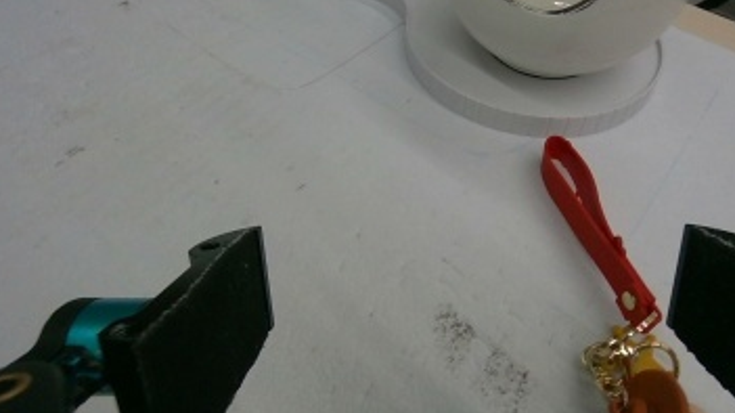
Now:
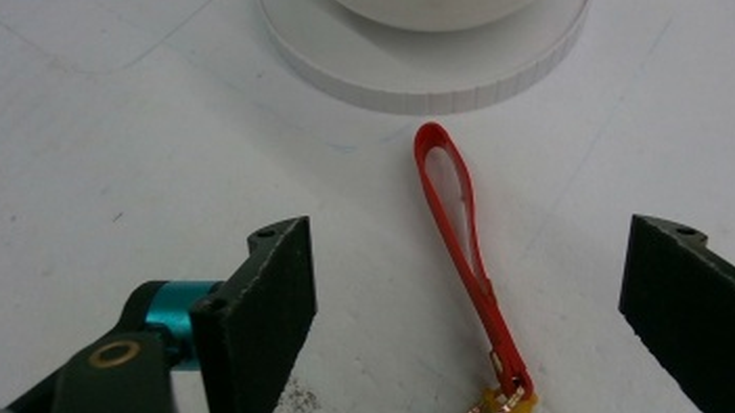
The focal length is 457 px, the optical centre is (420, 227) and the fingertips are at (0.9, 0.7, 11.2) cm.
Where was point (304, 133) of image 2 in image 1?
[447, 141]
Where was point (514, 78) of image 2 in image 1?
[611, 113]
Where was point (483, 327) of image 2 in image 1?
[607, 283]
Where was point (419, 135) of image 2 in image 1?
[547, 144]
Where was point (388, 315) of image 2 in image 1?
[526, 272]
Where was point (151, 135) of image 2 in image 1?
[326, 133]
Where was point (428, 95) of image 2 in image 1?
[549, 119]
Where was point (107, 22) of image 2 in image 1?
[287, 56]
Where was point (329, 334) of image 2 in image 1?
[480, 282]
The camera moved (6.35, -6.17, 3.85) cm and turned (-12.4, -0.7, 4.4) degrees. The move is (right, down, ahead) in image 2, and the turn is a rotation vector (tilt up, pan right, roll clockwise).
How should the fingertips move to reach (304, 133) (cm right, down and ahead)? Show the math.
In image 1: (447, 141)
Lens distortion: small
Corrected for the turn = (447, 141) rotated by (12.4, 0.7, -4.4) degrees = (444, 30)
Disparity in x = 444 - 304 = 140 px
Pixels from centre = 444 - 420 = 24 px
Depth = (focal length × move right - pixels from centre × move ahead) / disparity = (457 × 6.35 - 24 × 3.85) / 140 = (2901.95 - 92.4) / 140 = 2809.55 / 140 = 20.1 cm
Right of the camera = (x - centre x) × depth / focal length = (304 - 420) × 20.1 / 457 = -5.1 cm
Down from the camera = (y - centre y) × depth / focal length = (133 - 227) × 20.1 / 457 = -4.1 cm
Offset = (right, down, depth) - fingertips = (-5.1, -4.1, 20.1) - (0.9, 0.7, 11.2) = (-6.0, -4.8, 8.9) cm
Between the fingers? no
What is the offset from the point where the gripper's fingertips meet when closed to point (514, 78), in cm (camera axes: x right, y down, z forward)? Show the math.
In image 1: (611, 113)
Lens distortion: small
Corrected for the turn = (611, 113) rotated by (12.4, 0.7, -4.4) degrees = (620, -17)
Disparity in x = 620 - 514 = 106 px
Pixels from centre = 620 - 420 = 200 px
Depth = (focal length × move right - pixels from centre × move ahead) / disparity = (457 × 6.35 - 200 × 3.85) / 106 = (2901.95 - 770) / 106 = 2131.95 / 106 = 20.1 cm
Right of the camera = (x - centre x) × depth / focal length = (514 - 420) × 20.1 / 457 = 4.1 cm
Down from the camera = (y - centre y) × depth / focal length = (78 - 227) × 20.1 / 457 = -6.6 cm
Offset = (right, down, depth) - fingertips = (4.1, -6.6, 20.1) - (0.9, 0.7, 11.2) = (3.2, -7.3, 8.9) cm
Between the fingers? no
